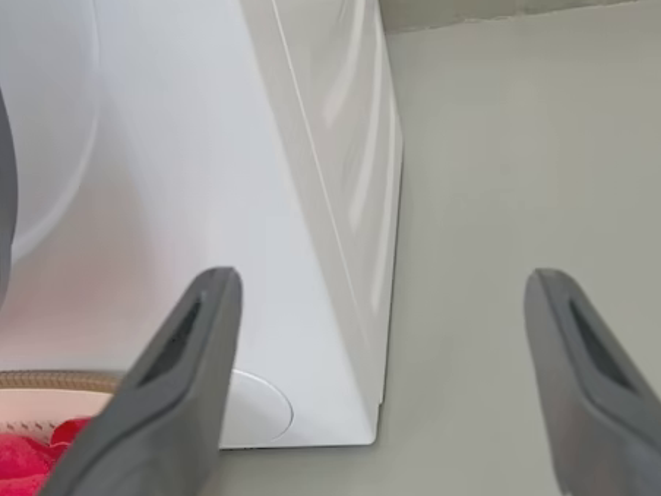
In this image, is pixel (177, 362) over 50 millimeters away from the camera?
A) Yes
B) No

A)

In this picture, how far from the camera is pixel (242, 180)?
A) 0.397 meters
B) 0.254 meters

A)

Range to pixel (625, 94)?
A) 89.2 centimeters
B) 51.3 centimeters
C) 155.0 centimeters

A)

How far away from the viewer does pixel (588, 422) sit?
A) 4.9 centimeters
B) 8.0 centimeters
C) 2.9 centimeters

B)

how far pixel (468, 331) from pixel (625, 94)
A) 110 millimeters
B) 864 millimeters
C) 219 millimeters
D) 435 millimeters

D)

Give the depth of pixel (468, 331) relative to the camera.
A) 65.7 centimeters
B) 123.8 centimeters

A)

